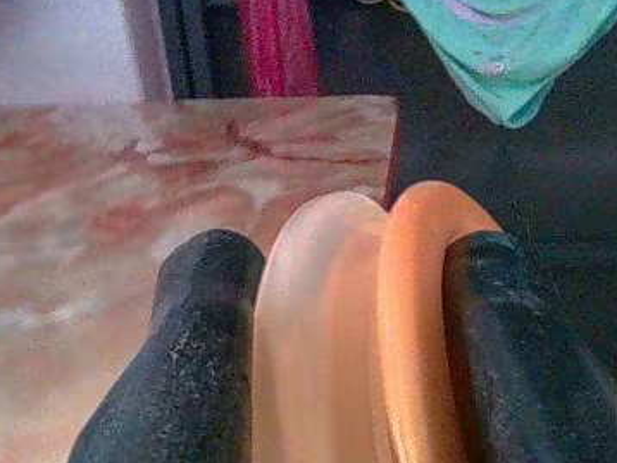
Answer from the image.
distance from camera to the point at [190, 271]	4 inches
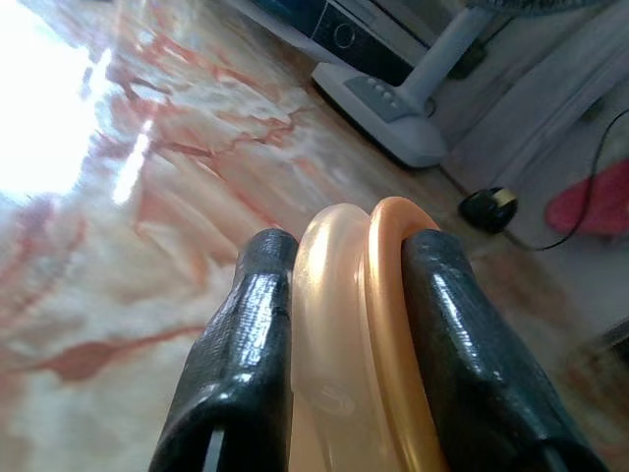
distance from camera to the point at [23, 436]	5 inches
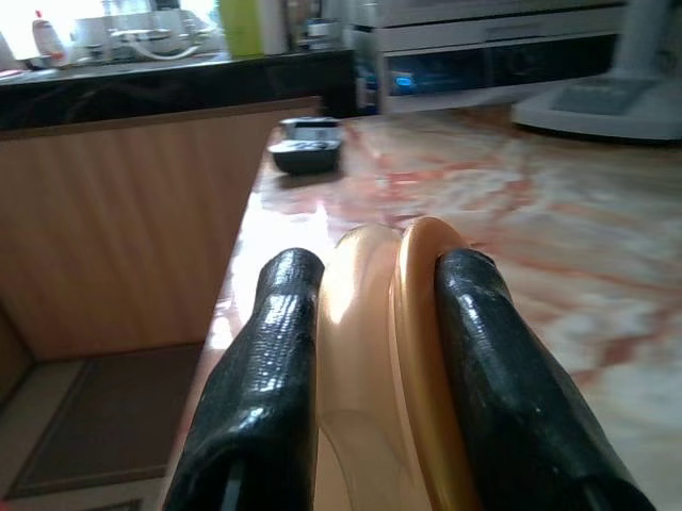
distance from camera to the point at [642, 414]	9 inches
